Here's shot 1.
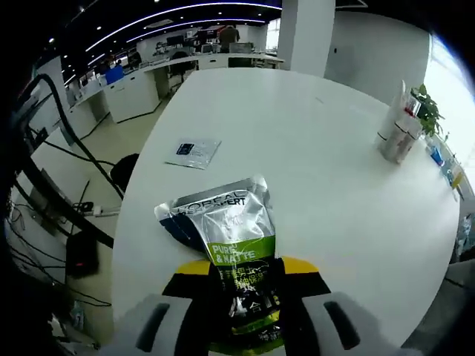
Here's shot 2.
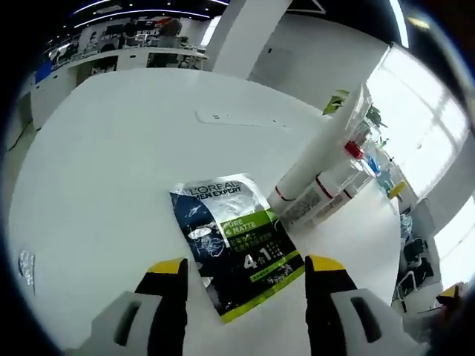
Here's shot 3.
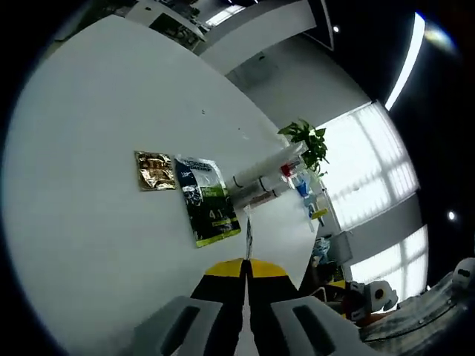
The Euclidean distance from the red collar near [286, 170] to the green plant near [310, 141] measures 32.7 inches.
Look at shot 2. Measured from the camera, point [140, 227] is 5.0 inches away.
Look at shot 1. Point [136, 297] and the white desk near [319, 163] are 10.7 inches apart.
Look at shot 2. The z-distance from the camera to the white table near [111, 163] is 6.0 inches.
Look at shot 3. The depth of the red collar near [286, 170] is 12.2 inches.
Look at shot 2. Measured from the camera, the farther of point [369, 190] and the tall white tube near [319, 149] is point [369, 190].
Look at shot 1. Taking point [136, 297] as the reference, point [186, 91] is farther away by 12.4 inches.
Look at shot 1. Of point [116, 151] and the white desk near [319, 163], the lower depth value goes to the white desk near [319, 163].
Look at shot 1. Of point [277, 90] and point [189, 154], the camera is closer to point [189, 154].
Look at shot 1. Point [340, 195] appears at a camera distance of 6.8 inches.
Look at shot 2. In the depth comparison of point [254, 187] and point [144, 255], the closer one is point [144, 255].
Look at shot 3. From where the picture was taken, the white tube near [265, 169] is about 11.0 inches away.
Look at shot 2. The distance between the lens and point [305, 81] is 81.5 inches.
